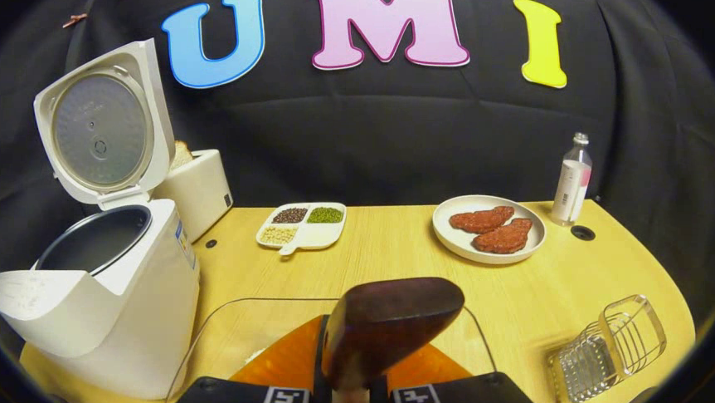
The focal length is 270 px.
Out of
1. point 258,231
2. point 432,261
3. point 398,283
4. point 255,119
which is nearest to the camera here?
point 398,283

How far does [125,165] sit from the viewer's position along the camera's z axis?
25.5 cm

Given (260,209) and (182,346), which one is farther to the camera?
(260,209)

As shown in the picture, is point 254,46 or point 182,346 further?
point 254,46

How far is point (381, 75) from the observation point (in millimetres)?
529

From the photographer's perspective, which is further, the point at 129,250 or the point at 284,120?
the point at 284,120

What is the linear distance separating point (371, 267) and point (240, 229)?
29.0 cm

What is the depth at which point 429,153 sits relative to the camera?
0.610 meters

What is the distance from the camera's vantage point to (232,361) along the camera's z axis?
21.6cm

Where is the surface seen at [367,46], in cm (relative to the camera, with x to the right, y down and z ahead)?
(2.7, -39.3, 49.7)

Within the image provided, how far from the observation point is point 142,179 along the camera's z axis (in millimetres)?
271

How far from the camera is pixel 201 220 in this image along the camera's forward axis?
47.2 cm

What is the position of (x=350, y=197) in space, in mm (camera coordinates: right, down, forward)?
(-18, -12, 671)

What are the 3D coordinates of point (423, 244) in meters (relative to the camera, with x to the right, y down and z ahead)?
(0.109, 0.081, 0.423)

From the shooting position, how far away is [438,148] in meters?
0.604

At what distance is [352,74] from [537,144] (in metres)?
0.517

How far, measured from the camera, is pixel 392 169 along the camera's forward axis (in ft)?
2.074

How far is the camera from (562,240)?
0.372 meters

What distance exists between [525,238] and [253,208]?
22.33 inches

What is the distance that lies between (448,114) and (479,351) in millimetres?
544

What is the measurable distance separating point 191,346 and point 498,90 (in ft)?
2.623

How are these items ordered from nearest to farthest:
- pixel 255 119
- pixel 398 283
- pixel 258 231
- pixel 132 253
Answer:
pixel 398 283 < pixel 132 253 < pixel 258 231 < pixel 255 119

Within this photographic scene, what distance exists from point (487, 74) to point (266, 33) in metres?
0.528
